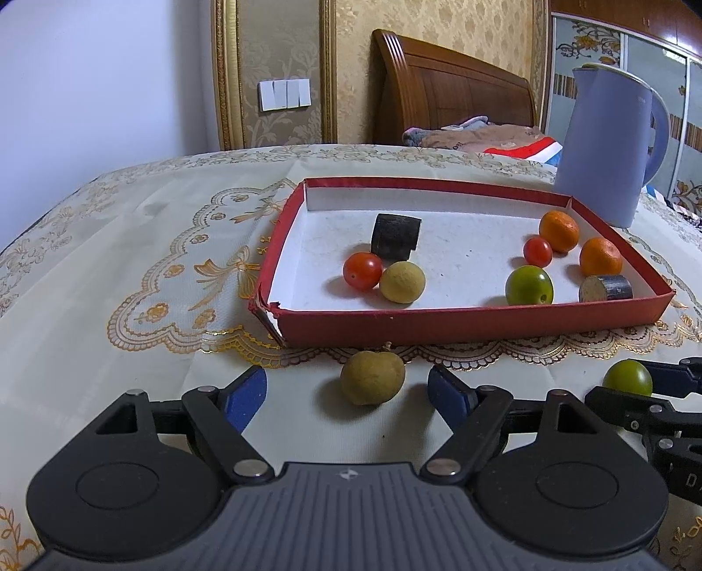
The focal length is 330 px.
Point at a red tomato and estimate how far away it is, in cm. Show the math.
Location: (364, 266)
Endpoints: (342, 271), (382, 271)
Size in pixels = 382 - 342 = 40 px
Real size ≈ 2.5 cm
Distance from the camera = focal length × real size / size in pixels = 330 × 2.5 / 40 = 20.6 cm
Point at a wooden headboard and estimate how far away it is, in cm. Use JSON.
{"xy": [435, 86], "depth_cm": 116.3}
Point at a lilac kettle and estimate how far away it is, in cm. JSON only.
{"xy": [605, 165], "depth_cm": 32.5}
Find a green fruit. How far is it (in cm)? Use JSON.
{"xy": [527, 286], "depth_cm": 18.5}
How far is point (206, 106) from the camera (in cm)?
73.3
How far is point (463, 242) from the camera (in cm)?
27.9
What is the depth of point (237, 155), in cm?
54.6
